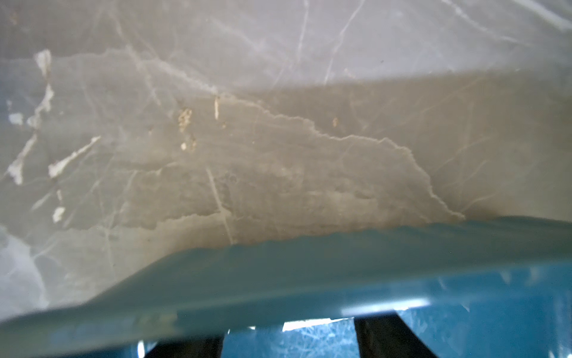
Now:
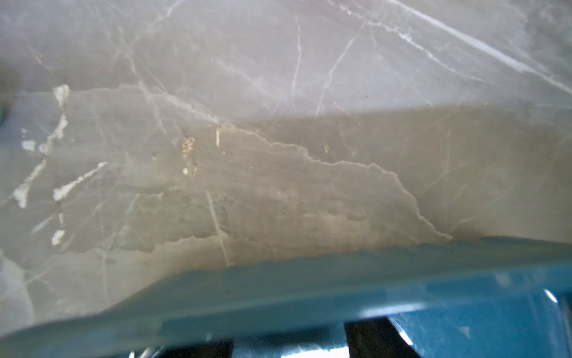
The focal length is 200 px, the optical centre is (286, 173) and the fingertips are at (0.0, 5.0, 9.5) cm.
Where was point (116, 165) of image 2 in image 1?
[111, 140]
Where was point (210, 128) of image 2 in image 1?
[207, 99]
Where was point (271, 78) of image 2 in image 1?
[274, 41]
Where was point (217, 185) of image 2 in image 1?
[217, 161]
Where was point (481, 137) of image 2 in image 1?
[507, 108]
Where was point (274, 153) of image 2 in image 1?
[278, 127]
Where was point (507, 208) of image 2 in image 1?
[527, 187]
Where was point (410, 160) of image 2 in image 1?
[427, 135]
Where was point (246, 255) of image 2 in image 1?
[250, 233]
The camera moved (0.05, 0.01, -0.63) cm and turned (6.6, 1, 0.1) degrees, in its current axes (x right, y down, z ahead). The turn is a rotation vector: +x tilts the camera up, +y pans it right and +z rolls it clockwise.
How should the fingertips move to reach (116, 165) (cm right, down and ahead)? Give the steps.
Match in image 1: (111, 140)
Lens distortion: small
Without the rotation = (111, 140) rotated by (-6.6, -1, -0.1) degrees = (107, 163)
Shift in x = 107 - 116 = -9 px, too small to triangulate
Estimated depth ~ 10.0 cm
Right of the camera = (x - centre x) * depth / focal length = (116 - 286) * 10.0 / 200 = -8.5 cm
Down from the camera = (y - centre y) * depth / focal length = (165 - 173) * 10.0 / 200 = -0.4 cm
From the fingertips = (right, down, depth) - fingertips = (-8.5, -0.4, 10.0) - (0.0, 5.0, 9.5) = (-8.5, -5.4, 0.5) cm
Would the fingertips close on that exact spot? no
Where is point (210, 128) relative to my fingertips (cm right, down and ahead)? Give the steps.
Match in image 1: (207, 99)
Lens distortion: small
Without the rotation = (207, 99) rotated by (-6.6, -1, -0.1) degrees = (206, 124)
Shift in x = 206 - 210 = -4 px, too small to triangulate
Estimated depth ~ 10.3 cm
Right of the camera = (x - centre x) * depth / focal length = (210 - 286) * 10.3 / 200 = -3.9 cm
Down from the camera = (y - centre y) * depth / focal length = (128 - 173) * 10.3 / 200 = -2.3 cm
From the fingertips = (right, down, depth) - fingertips = (-3.9, -2.3, 10.3) - (0.0, 5.0, 9.5) = (-3.9, -7.3, 0.8) cm
Would the fingertips close on that exact spot? no
